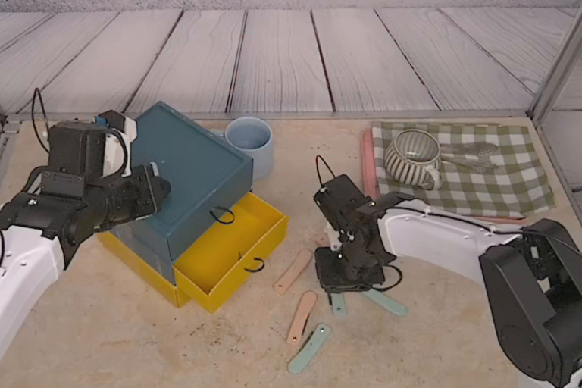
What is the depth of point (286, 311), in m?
0.943
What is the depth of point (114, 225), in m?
0.759
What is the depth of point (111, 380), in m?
0.875
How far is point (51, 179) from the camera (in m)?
0.632
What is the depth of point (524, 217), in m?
1.046
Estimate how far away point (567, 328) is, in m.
0.523
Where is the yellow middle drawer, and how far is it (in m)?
(227, 264), 0.843 m
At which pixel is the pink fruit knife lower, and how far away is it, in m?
(305, 306), 0.941 m
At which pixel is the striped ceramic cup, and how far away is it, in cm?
(413, 156), 114.4 cm
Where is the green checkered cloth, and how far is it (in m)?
(489, 168), 1.112 m
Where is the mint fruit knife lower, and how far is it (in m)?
(323, 332), 0.915 m
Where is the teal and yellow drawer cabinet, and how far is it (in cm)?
(197, 246), 86.7 cm
